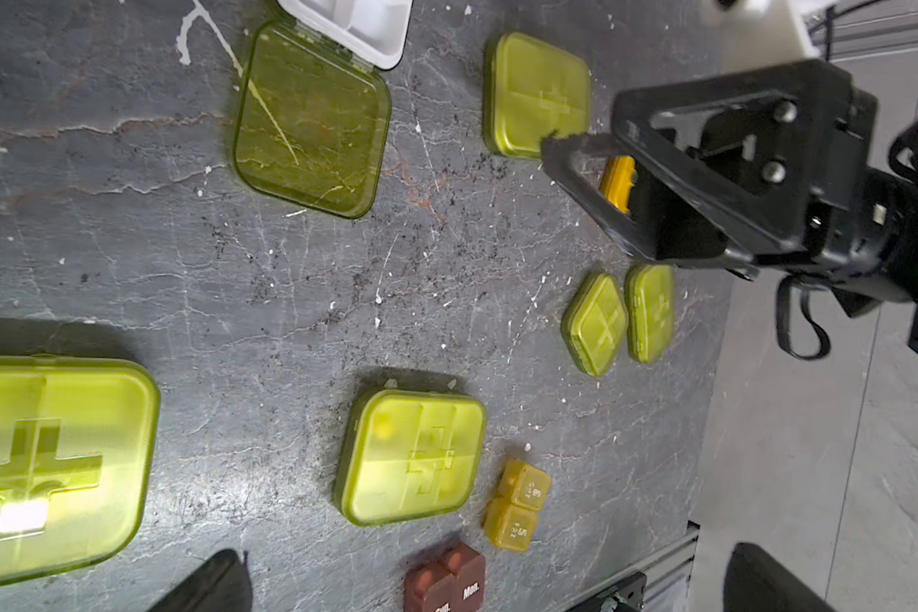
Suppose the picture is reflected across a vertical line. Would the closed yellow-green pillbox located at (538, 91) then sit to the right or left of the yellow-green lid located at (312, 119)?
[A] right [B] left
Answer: [B]
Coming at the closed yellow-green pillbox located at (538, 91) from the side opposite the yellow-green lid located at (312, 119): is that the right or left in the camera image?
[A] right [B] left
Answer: [A]
